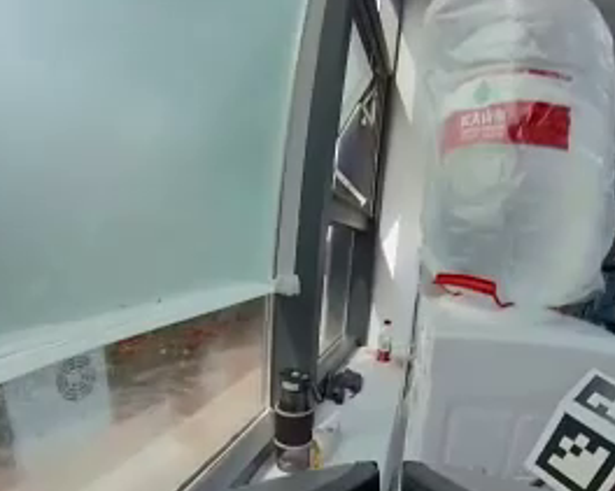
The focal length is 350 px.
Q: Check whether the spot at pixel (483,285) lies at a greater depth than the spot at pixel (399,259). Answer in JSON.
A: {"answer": false}
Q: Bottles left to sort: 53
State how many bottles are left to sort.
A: There are 53 bottles left to sort.
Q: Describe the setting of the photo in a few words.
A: Indoors, beside a window and sill.
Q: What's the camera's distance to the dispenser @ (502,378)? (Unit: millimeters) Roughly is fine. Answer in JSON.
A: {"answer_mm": 339}
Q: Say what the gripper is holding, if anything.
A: The gripper does not appear to be holding anything.
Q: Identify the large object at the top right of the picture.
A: It is a large clear plastic water bottle with a red and white label.
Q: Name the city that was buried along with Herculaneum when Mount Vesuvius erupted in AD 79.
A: The city was Pompeii.
